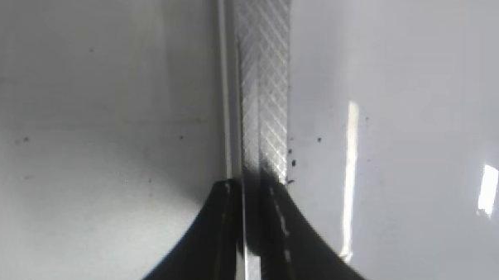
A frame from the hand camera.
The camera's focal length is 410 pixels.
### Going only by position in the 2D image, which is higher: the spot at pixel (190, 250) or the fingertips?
The fingertips.

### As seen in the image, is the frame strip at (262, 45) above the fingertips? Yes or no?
Yes.

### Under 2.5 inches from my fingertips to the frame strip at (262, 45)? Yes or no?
Yes.

